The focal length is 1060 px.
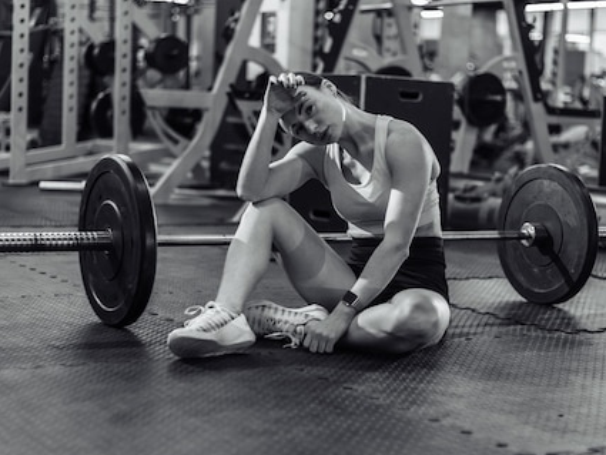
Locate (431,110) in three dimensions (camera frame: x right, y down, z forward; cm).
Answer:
(57, -52, 470)

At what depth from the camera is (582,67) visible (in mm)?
10891

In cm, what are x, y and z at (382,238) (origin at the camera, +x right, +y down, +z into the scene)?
(18, 3, 245)

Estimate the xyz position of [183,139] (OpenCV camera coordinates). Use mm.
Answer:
(-779, -575, 6913)

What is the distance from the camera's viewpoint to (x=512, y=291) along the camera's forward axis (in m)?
3.50

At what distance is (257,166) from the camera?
2369 millimetres

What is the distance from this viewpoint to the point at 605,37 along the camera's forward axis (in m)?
9.56

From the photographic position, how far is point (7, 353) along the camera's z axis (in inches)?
91.6

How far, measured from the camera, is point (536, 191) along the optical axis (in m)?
3.18

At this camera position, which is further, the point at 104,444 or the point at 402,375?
the point at 402,375

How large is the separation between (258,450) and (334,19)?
13.8 ft

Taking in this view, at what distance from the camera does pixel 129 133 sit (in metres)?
6.37

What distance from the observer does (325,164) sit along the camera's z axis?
2476mm

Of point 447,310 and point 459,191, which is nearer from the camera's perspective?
point 447,310

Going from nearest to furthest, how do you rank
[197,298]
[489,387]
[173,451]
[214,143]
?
[173,451], [489,387], [197,298], [214,143]

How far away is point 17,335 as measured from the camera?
8.27 feet

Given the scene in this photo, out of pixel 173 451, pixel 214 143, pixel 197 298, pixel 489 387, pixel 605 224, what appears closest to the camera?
pixel 173 451

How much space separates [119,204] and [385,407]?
2.72ft

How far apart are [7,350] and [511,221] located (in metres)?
1.59

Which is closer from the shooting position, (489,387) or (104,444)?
(104,444)

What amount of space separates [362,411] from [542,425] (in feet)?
1.07

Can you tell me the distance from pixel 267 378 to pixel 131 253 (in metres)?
0.45

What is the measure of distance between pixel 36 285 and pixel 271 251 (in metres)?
1.10
